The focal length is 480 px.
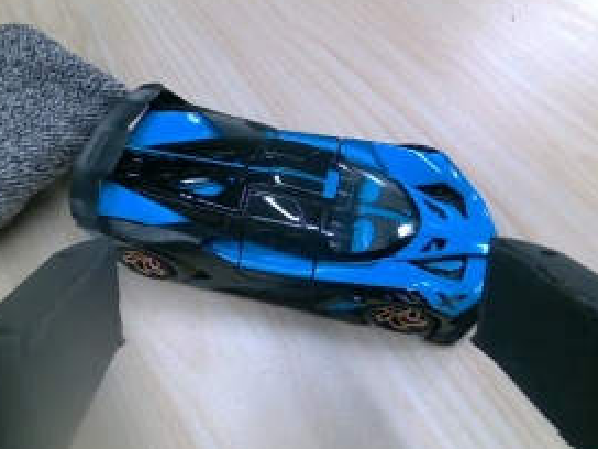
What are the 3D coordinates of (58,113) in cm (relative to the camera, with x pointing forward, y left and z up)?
(18.9, 9.9, 4.6)

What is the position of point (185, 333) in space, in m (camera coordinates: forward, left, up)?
(0.164, 0.040, -0.038)

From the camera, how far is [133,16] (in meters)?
0.264

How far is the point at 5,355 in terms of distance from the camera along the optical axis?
0.057 m

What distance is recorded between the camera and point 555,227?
0.644 ft

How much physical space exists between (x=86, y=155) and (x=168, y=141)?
30 mm

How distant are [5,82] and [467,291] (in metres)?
0.200

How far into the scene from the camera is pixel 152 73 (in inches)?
9.38

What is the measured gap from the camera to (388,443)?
0.149 metres

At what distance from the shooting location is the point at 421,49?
0.253 m

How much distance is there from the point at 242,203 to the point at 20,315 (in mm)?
100

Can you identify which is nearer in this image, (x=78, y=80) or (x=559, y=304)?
(x=559, y=304)

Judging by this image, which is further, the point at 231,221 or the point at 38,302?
the point at 231,221

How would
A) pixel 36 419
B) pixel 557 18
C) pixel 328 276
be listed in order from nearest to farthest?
1. pixel 36 419
2. pixel 328 276
3. pixel 557 18

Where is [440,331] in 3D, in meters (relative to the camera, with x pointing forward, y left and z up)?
(0.160, -0.046, -0.035)

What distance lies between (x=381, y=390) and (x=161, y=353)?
75 mm

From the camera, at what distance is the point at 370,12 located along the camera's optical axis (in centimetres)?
27.0

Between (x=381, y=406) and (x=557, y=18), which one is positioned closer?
(x=381, y=406)

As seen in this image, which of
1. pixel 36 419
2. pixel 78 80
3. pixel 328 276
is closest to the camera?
pixel 36 419

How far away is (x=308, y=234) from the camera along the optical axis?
0.513ft

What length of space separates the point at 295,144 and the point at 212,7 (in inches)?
5.63

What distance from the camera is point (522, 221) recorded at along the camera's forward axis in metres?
0.197

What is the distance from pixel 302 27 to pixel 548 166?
0.141 m
